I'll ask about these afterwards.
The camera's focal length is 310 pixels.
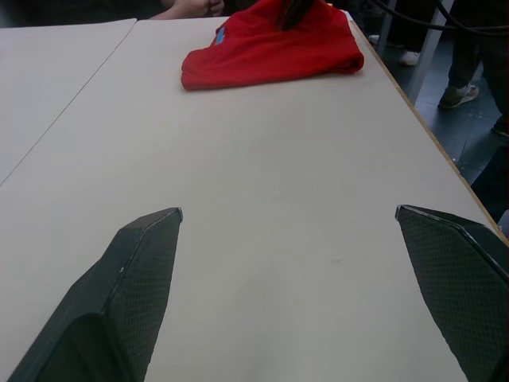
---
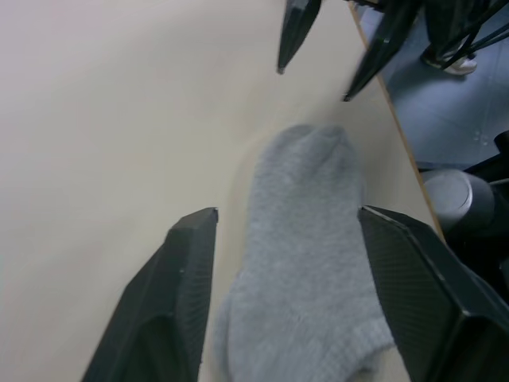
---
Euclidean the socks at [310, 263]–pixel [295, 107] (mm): 135
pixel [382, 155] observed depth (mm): 257
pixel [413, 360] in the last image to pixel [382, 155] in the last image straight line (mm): 212
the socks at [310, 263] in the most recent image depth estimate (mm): 194
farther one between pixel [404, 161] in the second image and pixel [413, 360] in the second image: pixel [404, 161] in the second image
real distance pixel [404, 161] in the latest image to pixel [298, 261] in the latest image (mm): 135
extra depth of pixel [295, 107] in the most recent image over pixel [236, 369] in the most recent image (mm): 110
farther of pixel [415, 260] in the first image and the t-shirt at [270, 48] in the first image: t-shirt at [270, 48] in the first image
